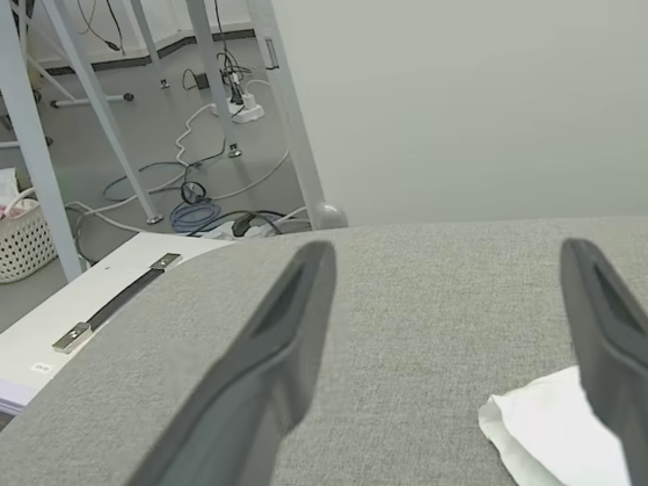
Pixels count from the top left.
Depth reading at the basket located at (0, 258)?
A: 70 centimetres
B: 126 centimetres
C: 39 centimetres
D: 228 centimetres
B
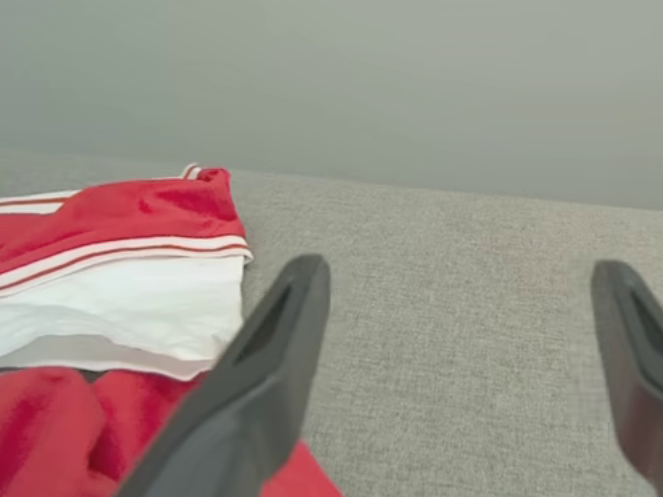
Depth reading at the surface at (314, 114)?
A: 25 centimetres
B: 68 centimetres
C: 41 centimetres
B
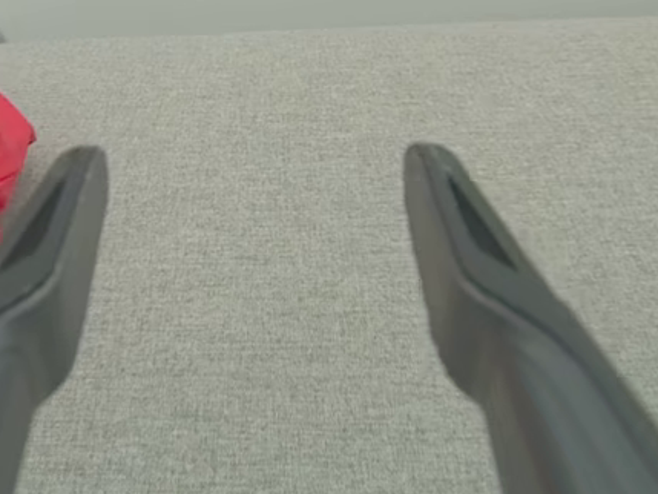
Depth reading at the surface at (52, 118)?
A: 37 centimetres
B: 27 centimetres
C: 19 centimetres
D: 14 centimetres
A
